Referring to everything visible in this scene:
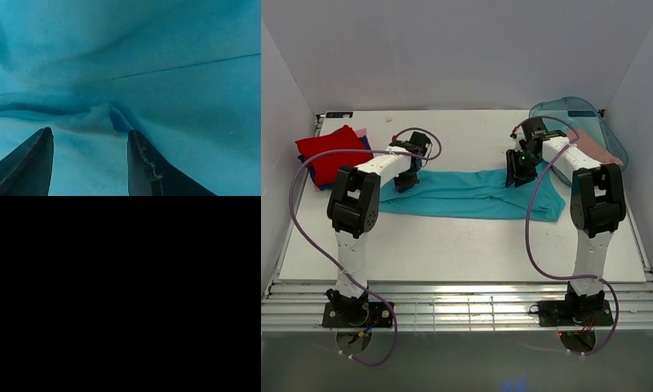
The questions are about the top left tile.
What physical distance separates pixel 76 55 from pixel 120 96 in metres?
0.03

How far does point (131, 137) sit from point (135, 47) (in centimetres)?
4.0

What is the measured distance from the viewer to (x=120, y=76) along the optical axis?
6.57 inches

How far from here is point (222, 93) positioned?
16.0 centimetres

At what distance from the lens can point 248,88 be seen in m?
0.16

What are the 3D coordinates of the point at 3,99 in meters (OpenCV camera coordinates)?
(-0.066, 0.001, 0.192)

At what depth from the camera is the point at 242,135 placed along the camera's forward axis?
6.53 inches

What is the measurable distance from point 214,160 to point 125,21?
0.251 ft

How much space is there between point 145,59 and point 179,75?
0.052 feet

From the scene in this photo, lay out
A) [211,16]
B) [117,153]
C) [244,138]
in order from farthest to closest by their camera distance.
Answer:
[117,153] > [244,138] > [211,16]

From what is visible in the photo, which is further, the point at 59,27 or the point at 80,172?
the point at 80,172

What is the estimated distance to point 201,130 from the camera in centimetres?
17.1

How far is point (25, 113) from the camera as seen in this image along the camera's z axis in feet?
0.63

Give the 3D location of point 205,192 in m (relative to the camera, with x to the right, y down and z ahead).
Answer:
(0.017, 0.022, 0.089)

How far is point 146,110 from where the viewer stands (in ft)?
0.57

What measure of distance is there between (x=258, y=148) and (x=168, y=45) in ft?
0.20

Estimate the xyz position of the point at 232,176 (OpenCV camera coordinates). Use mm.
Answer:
(47, 36, 179)

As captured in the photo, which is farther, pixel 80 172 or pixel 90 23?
pixel 80 172

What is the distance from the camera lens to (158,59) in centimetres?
15.7

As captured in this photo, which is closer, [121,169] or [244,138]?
[244,138]

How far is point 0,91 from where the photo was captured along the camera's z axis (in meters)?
0.19

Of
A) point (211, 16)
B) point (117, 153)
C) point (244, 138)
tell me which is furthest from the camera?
point (117, 153)

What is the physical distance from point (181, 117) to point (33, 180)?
0.260 ft
